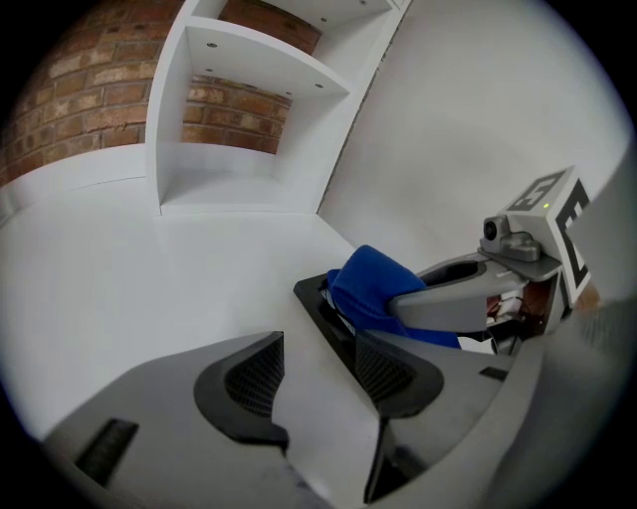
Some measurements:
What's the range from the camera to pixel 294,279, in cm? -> ~16.0 cm
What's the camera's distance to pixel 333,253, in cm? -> ~23.0 cm
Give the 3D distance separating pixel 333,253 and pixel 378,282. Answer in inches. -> ~4.6 in
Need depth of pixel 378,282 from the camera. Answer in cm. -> ~11.9 cm
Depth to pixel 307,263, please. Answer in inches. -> ~7.4 in
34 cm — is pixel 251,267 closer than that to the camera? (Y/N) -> Y
